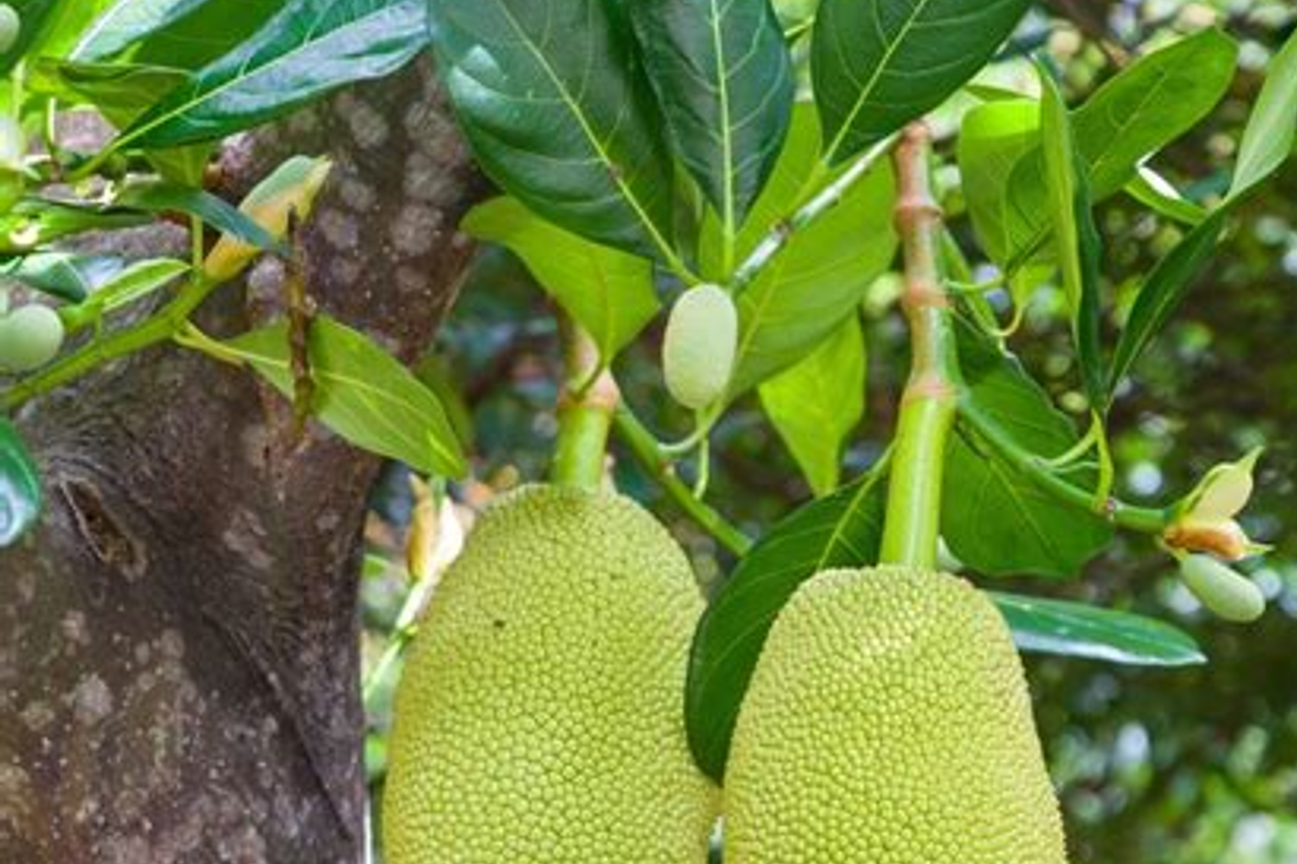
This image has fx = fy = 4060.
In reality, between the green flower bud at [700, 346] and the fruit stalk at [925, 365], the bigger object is the fruit stalk.
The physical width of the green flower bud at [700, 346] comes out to 0.03m.
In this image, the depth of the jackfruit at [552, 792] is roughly 1.76m.
